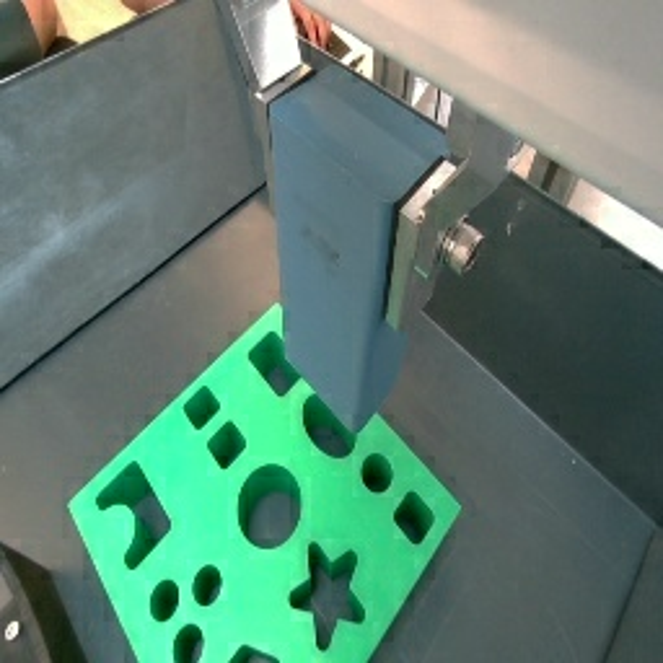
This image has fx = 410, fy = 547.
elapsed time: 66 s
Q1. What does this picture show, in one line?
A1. A gripper holding a blue-grey block over a green shape-cutout board inside a dark-walled bin.

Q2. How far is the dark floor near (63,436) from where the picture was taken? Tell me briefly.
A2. About 41 centimetres.

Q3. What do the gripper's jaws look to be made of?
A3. They look like metal.

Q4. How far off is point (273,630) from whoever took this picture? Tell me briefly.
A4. 29 centimetres from the camera.

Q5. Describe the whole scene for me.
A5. A metal gripper is holding a blue-grey block above a bright green board with cutouts of various shapes. The board lies on a dark grey surface enclosed by dark walls. Part of a person can be seen beyond the walls at the top.

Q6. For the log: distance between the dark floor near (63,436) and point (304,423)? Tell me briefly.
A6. 25 centimetres

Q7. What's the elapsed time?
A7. 66 s

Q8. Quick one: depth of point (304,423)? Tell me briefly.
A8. Around 38 centimetres.

